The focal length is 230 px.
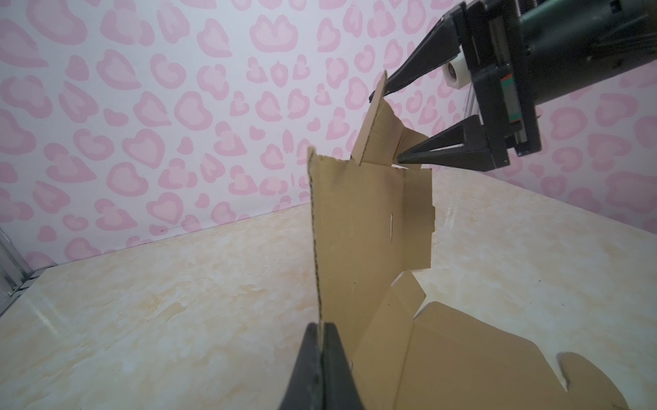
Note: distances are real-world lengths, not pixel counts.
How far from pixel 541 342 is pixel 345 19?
0.65 m

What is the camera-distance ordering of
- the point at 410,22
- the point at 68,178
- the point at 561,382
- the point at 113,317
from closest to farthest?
the point at 561,382 → the point at 113,317 → the point at 68,178 → the point at 410,22

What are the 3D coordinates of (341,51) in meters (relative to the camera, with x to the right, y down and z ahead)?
(0.031, -0.344, 0.552)

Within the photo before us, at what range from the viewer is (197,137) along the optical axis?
49.7 cm

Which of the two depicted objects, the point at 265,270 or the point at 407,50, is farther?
the point at 407,50

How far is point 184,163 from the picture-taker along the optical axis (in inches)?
19.88

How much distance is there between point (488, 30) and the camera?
0.463 ft

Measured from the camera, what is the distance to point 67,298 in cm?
37.7

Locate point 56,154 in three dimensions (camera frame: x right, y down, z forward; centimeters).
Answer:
(-51.2, -8.9, 41.4)

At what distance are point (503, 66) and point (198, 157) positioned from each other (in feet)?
1.78

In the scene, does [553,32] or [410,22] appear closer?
[553,32]

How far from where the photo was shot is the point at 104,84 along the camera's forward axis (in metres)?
0.41

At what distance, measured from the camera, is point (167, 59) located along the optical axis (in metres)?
0.43

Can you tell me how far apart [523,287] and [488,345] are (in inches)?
5.34

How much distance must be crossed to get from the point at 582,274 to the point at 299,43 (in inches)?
25.73

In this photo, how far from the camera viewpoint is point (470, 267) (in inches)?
15.68

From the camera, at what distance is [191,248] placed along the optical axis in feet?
1.58
